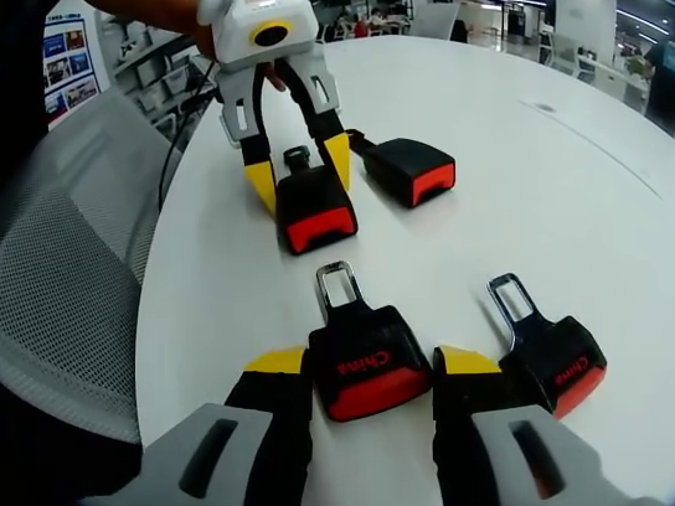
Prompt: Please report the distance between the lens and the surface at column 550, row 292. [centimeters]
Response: 12.3 centimeters

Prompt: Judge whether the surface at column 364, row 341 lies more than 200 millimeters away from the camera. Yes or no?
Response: No

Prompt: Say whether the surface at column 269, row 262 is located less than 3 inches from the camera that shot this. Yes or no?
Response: No

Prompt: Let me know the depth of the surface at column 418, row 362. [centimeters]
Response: 10.1 centimeters

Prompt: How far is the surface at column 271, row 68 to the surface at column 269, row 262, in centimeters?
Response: 17.5 centimeters

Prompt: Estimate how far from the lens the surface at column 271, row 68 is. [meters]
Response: 0.193 meters

